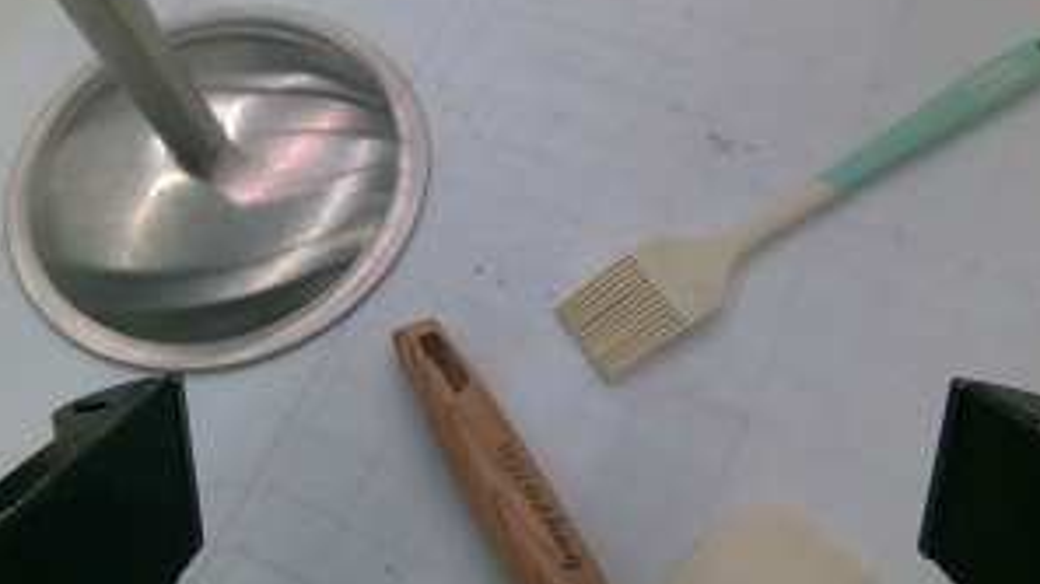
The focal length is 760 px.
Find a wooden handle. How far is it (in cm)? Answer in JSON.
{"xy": [562, 582], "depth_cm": 19.2}
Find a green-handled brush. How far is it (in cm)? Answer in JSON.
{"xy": [660, 288], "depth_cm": 23.6}
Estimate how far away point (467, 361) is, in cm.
22.6
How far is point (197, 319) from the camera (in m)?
0.242
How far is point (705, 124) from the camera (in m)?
0.264
